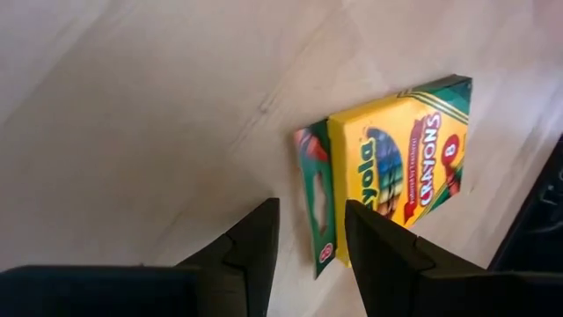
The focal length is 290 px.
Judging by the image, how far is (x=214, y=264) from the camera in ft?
0.191

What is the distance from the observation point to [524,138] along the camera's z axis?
0.853 feet

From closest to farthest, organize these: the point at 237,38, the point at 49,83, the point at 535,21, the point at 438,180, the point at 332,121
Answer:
the point at 49,83, the point at 237,38, the point at 332,121, the point at 438,180, the point at 535,21

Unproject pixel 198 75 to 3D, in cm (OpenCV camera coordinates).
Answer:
(-2.4, -2.4, 8.0)

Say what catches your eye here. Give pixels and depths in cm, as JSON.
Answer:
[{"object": "crayon box", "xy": [392, 172], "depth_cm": 12.6}]

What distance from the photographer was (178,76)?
0.254ft

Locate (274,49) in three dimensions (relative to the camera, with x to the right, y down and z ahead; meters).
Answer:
(-0.003, -0.036, 0.092)

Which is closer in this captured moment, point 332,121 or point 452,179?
point 332,121

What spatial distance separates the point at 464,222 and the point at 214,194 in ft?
0.719

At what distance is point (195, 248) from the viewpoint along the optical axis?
3.71 inches

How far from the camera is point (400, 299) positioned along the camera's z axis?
2.54 inches

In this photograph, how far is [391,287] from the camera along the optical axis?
68mm

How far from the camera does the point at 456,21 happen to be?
148 millimetres

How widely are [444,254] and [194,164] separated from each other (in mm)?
71

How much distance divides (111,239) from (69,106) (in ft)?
0.120

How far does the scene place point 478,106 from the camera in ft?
0.614

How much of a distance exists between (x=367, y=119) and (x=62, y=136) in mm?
95

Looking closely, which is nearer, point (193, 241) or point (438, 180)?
point (193, 241)
